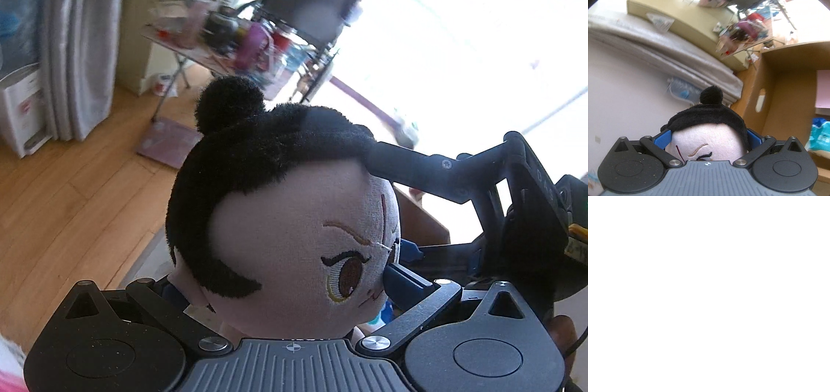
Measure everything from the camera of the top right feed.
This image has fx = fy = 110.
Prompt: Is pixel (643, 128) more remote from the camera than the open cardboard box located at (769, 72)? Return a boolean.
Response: True

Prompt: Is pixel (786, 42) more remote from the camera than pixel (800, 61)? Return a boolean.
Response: True

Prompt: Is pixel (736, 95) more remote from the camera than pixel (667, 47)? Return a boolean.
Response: True

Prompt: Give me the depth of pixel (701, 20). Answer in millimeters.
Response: 962

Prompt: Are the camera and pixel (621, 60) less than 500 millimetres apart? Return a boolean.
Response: False

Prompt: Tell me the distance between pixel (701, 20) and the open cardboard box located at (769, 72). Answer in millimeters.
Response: 1043

